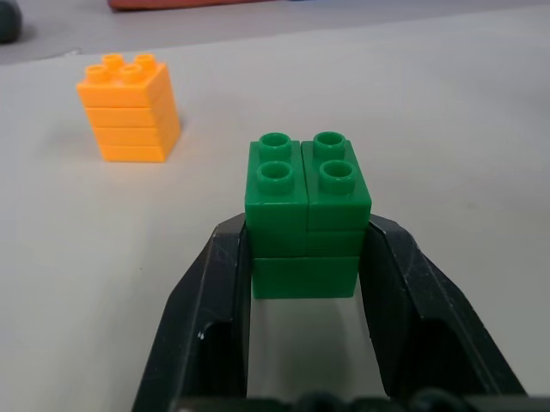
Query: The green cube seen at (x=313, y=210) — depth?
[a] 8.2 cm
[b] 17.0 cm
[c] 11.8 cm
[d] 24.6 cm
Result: [a]
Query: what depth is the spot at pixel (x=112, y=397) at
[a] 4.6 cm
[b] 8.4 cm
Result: [b]
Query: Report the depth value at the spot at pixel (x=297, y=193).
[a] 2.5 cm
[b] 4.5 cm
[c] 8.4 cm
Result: [c]
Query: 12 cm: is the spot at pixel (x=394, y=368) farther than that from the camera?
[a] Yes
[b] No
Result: [b]
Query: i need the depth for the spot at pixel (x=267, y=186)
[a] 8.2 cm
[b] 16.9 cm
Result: [a]
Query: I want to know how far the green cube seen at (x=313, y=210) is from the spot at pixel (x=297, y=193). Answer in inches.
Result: 0.2 in.
